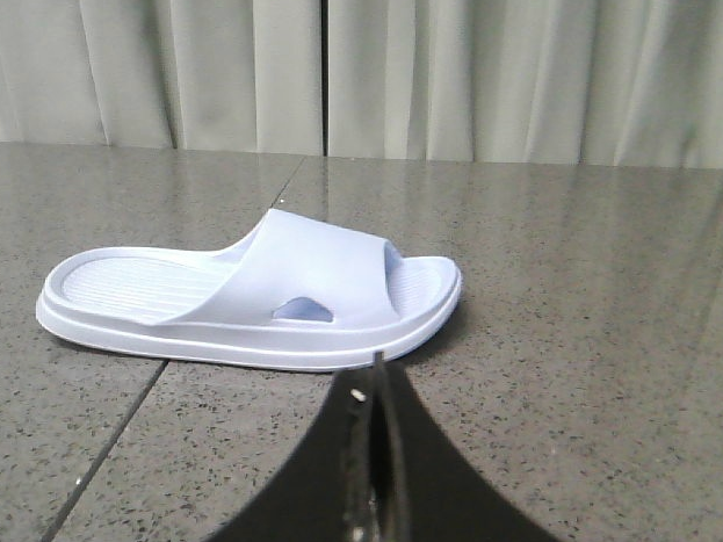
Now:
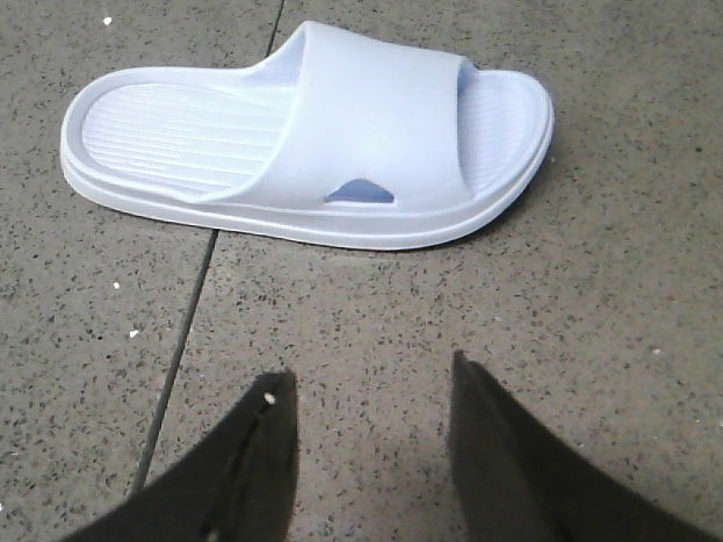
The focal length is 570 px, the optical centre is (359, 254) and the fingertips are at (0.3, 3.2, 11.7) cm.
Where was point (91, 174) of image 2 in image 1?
[64, 305]
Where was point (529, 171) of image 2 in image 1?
[447, 305]
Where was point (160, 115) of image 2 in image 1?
[135, 276]
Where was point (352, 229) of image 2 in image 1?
[295, 346]
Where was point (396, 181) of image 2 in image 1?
[335, 300]
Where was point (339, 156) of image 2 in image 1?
[286, 278]
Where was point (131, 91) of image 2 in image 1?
[114, 262]
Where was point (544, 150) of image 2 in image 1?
[457, 293]
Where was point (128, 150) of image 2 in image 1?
[100, 297]
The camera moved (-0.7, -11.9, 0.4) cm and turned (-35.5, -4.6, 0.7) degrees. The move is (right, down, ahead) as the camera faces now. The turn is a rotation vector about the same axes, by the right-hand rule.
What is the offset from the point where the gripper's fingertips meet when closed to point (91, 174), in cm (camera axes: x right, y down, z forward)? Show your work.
Same point in image 1: (64, 305)
Lens distortion: small
Without the rotation = (64, 305) rotated by (35.5, 4.6, -0.7) degrees = (81, -70)
Disparity in y = -70 - 174 = -244 px
Pixels from centre = -70 - 254 = -324 px
Depth = (focal length * move down - pixels from centre * move ahead) / disparity = (570 * (-11.9) - (-324) * 0.4) / (-244) = (-6783 - (-129.6)) / (-244) = -6653.4 / (-244) = 27.3 cm
Right of the camera = (x - centre x) * depth / focal length = (91 - 359) * 27.3 / 570 = -12.8 cm
Down from the camera = (y - centre y) * depth / focal length = (174 - 254) * 27.3 / 570 = -3.8 cm
Offset = (right, down, depth) - fingertips = (-12.8, -3.8, 27.3) - (0.3, 3.2, 11.7) = (-13.1, -7.0, 15.6) cm
Is that point where the fingertips would close? no
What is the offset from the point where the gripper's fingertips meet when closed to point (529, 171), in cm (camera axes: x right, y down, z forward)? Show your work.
Same point in image 1: (447, 305)
Lens distortion: small
Without the rotation = (447, 305) rotated by (35.5, 4.6, -0.7) degrees = (512, -85)
Disparity in y = -85 - 171 = -256 px
Pixels from centre = -85 - 254 = -339 px
Depth = (focal length * move down - pixels from centre * move ahead) / disparity = (570 * (-11.9) - (-339) * 0.4) / (-256) = (-6783 - (-135.6)) / (-256) = -6647.4 / (-256) = 26.0 cm
Right of the camera = (x - centre x) * depth / focal length = (529 - 359) * 26.0 / 570 = 7.8 cm
Down from the camera = (y - centre y) * depth / focal length = (171 - 254) * 26.0 / 570 = -3.8 cm
Offset = (right, down, depth) - fingertips = (7.8, -3.8, 26.0) - (0.3, 3.2, 11.7) = (7.5, -7.0, 14.3) cm
Is that point where the fingertips would close? no
